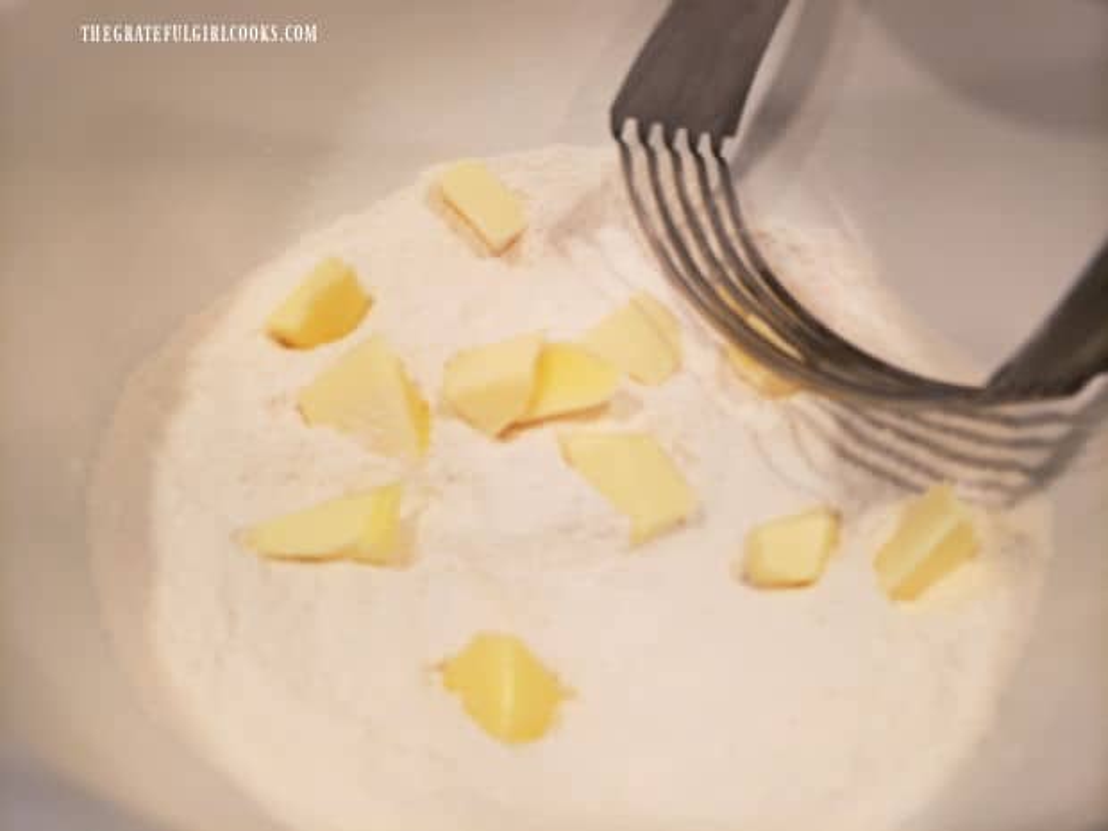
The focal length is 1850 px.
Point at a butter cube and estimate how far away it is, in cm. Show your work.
Pixel: (336, 529)
Edge pixels: (243, 542), (399, 522)
Size in the image = √((399 − 243)² + (542 − 522)²) = 157 px
Actual size ≈ 2.5 cm
Distance from the camera = focal length × actual size / size in the image = 1850 × 2.5 / 157 = 29.5 cm
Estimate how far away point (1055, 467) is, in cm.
31.1
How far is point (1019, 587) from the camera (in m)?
0.298
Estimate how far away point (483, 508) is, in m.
0.305
